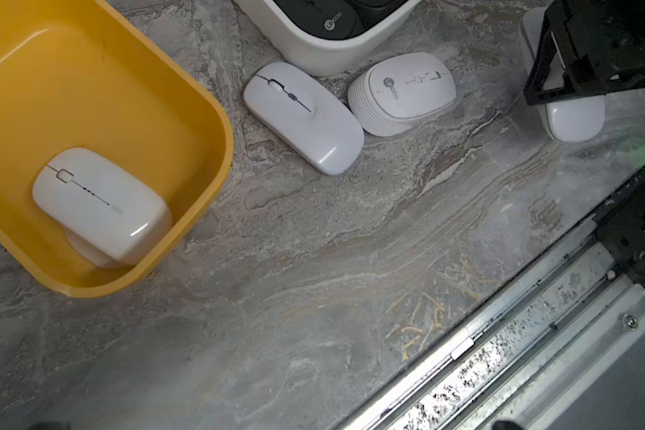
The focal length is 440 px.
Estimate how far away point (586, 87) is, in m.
0.300
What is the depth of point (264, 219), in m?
0.367
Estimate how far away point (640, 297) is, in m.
0.366
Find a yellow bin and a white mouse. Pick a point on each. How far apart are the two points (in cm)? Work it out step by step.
Yellow bin: pixel (24, 73), depth ≈ 38.6 cm
White mouse: pixel (293, 104), depth ≈ 37.2 cm
Gap in the image plane ≈ 23.5 cm
Depth gap = 38.6 − 37.2 = 1.4 cm
Straight-line distance = √(gap in the image plane² + depth gap²) = √(23.5² + 1.4²) = 23.5 cm
